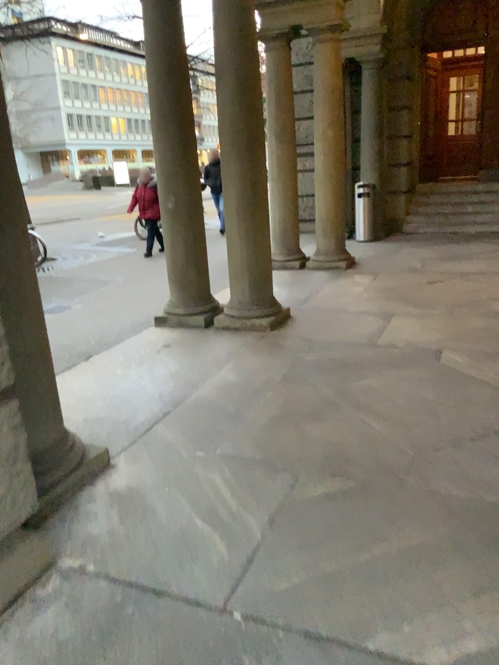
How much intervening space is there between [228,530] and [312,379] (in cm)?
171

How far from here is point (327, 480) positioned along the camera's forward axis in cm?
260

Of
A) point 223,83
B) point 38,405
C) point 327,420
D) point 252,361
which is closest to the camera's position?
point 38,405

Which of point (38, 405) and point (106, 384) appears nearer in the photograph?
point (38, 405)

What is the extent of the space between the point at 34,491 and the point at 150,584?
62 cm

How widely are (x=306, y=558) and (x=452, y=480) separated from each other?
85 cm

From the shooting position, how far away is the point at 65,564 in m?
2.17

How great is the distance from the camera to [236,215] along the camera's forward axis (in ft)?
16.1

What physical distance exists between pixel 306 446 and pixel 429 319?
2.45m

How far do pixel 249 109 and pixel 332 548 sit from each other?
147 inches

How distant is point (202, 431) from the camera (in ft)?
10.5

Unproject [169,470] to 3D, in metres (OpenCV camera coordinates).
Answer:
(-0.40, 0.73, 2.79)

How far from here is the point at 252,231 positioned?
4.90 metres

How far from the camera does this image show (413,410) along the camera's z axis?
3254 mm

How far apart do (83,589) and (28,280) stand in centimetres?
130

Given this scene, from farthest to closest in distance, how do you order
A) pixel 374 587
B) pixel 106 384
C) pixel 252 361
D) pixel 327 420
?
pixel 252 361 > pixel 106 384 > pixel 327 420 > pixel 374 587

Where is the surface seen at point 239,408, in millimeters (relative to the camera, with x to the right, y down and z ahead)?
(-59, 522, 3482)

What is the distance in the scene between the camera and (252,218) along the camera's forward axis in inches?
192

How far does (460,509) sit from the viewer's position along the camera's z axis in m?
2.34

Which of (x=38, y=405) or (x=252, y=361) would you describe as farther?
(x=252, y=361)

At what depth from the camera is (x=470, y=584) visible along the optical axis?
1.93 m

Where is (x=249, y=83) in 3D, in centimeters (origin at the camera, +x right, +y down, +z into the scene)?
(1, -204, 464)
